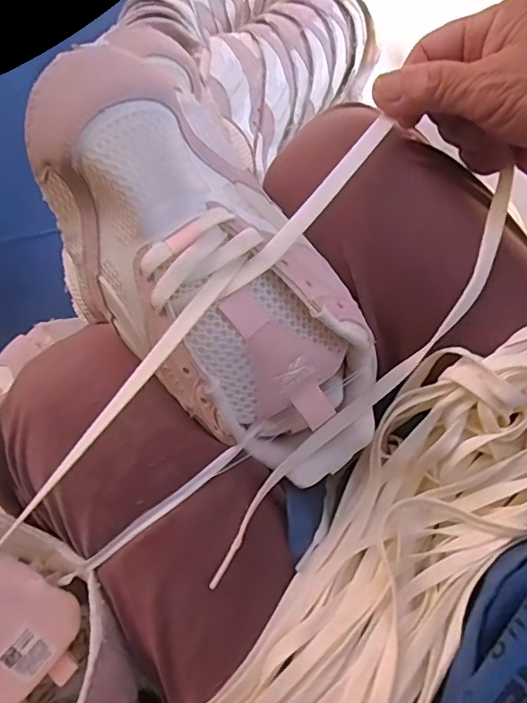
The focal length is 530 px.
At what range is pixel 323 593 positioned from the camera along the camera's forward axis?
10.66 inches

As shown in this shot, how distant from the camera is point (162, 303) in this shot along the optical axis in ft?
0.76

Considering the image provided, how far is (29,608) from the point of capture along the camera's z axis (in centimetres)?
32.3

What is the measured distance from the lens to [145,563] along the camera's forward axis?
0.850ft

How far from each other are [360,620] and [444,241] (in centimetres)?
19.3

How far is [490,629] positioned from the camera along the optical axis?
0.24 m

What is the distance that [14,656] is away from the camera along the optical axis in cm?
31.9

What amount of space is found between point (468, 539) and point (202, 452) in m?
0.15

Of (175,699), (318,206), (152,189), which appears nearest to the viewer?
(152,189)

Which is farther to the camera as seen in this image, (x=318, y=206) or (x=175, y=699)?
(x=175, y=699)

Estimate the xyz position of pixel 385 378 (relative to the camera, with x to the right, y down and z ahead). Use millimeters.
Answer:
(65, 14, 281)

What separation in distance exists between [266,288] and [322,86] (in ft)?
1.72

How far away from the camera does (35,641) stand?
0.32 m

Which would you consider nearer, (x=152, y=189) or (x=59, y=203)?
(x=152, y=189)

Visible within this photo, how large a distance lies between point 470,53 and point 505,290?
0.12m

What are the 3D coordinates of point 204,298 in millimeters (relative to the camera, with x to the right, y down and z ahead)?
(-25, -23, 230)

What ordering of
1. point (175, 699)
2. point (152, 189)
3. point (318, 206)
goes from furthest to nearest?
point (175, 699) > point (318, 206) > point (152, 189)

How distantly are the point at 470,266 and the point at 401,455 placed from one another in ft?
0.35

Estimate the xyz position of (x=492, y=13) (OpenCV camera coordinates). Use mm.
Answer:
(105, -155, 244)

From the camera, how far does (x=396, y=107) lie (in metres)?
0.26

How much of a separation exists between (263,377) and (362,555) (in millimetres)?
114

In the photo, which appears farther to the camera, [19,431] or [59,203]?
[19,431]

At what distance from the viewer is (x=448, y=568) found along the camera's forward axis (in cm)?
27.5
